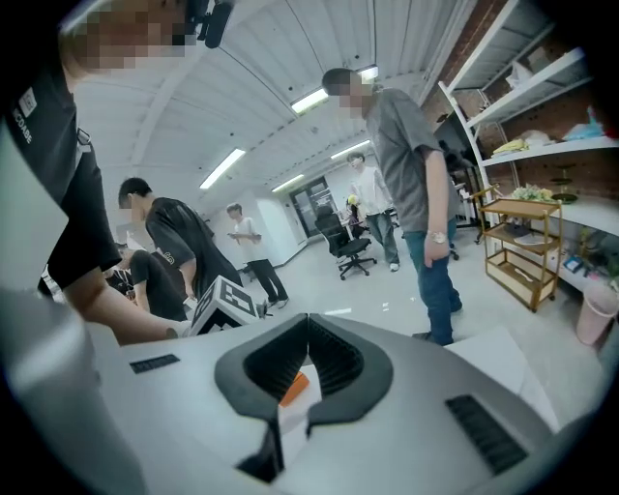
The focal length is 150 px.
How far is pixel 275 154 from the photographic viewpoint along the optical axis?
322.4 centimetres

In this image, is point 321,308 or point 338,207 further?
point 338,207

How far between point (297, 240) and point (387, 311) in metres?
4.815

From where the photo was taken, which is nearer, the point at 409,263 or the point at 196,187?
the point at 409,263

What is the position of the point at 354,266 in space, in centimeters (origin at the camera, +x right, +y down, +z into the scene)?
(78.3, 42.3, 253.5)

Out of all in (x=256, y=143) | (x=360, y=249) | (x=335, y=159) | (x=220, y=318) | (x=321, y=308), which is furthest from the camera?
(x=335, y=159)

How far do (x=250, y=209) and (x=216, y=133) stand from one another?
2790 mm

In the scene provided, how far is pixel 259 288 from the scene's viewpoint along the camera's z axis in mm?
3458

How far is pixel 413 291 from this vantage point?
51.71 inches

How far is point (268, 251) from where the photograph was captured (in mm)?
4602

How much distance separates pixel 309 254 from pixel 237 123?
3.895 m

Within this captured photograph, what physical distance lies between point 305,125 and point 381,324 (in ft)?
11.400

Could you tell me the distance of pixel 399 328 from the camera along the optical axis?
0.999 m

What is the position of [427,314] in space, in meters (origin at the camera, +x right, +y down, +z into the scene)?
(0.987, 0.612, 0.975)

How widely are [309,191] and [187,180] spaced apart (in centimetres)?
398.8

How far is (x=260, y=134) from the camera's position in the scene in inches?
90.67

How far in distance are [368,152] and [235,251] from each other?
19.651 ft

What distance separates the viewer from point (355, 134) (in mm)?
3600

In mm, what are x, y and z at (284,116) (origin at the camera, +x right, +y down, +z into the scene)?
(-448, -2201, 2066)

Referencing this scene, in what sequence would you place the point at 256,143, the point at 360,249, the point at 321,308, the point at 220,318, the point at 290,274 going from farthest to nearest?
1. the point at 290,274
2. the point at 256,143
3. the point at 360,249
4. the point at 321,308
5. the point at 220,318

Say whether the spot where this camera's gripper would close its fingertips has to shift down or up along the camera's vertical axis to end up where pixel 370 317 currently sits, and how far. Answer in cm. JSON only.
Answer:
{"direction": "down", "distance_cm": 67.0}

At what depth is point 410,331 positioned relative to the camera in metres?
0.922

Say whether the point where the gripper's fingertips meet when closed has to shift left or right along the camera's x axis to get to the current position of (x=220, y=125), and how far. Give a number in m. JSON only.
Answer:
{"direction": "left", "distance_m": 1.341}

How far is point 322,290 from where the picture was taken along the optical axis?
217.5 cm

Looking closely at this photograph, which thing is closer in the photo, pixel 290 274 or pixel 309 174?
pixel 290 274

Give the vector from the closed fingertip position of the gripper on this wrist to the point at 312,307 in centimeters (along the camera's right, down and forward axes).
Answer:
(3.7, 80.2, 171.5)

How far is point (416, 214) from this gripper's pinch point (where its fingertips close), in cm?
65.4
